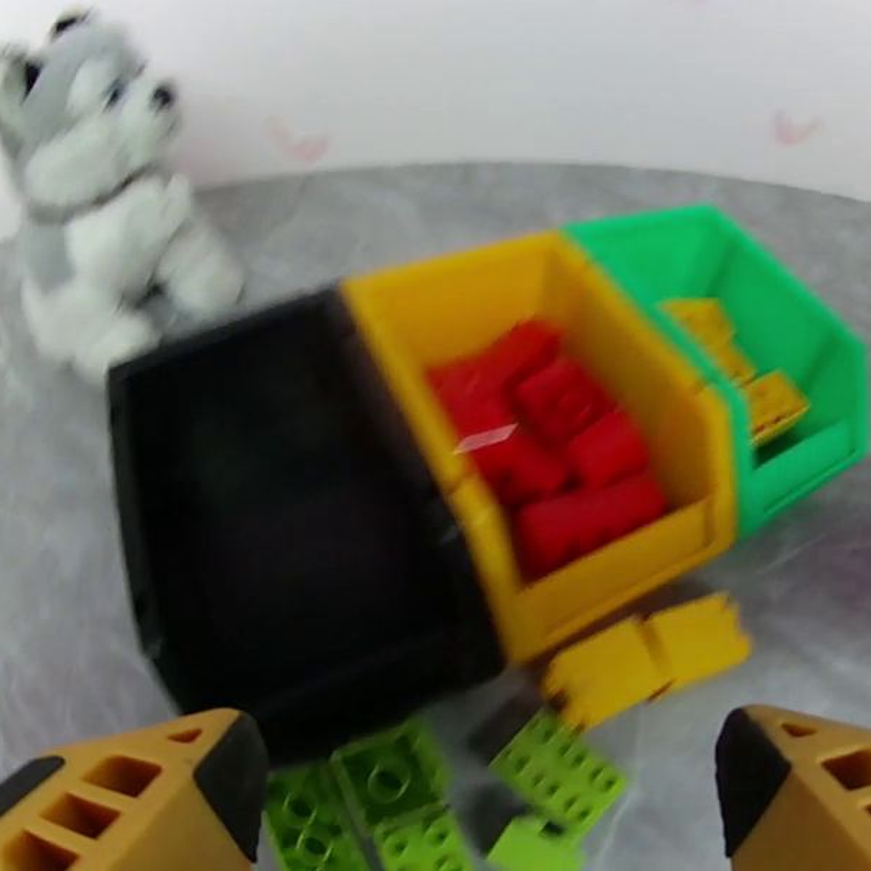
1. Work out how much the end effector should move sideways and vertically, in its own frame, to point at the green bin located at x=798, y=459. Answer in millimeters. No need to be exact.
151 mm right, then 45 mm down.
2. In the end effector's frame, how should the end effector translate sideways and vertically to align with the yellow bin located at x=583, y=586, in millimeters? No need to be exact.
34 mm right, then 69 mm down.
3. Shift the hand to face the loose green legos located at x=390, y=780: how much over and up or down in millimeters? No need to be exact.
38 mm left, then 102 mm down.
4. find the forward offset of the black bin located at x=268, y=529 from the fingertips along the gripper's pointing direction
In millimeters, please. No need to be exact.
~169 mm.
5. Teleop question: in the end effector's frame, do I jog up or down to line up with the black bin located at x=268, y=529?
Down.
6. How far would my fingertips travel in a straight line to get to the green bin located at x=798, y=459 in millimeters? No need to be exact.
~239 mm.
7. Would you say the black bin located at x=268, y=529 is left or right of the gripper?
Left.
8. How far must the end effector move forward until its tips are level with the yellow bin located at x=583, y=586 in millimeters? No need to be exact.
~121 mm.
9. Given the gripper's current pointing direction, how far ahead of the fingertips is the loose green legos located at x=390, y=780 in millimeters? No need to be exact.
~52 mm.
